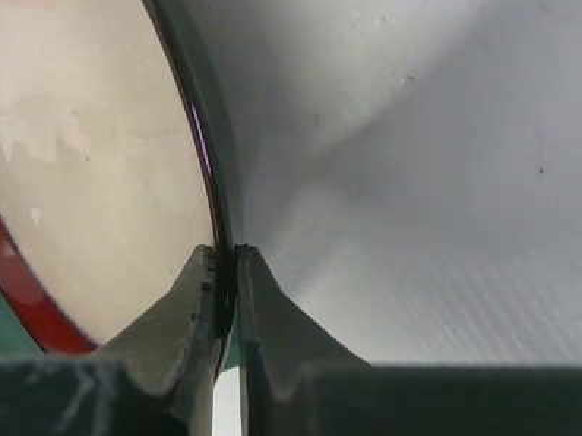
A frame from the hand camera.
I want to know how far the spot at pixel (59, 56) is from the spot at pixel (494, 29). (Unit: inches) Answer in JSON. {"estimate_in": 5.3}
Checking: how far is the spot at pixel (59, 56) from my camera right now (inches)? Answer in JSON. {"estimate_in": 7.2}
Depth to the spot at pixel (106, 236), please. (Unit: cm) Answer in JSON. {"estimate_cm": 20.5}
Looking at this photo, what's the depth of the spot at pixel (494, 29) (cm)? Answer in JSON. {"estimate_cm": 12.5}
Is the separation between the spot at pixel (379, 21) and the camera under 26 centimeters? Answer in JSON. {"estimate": true}
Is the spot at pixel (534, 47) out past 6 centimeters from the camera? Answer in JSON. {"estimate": true}
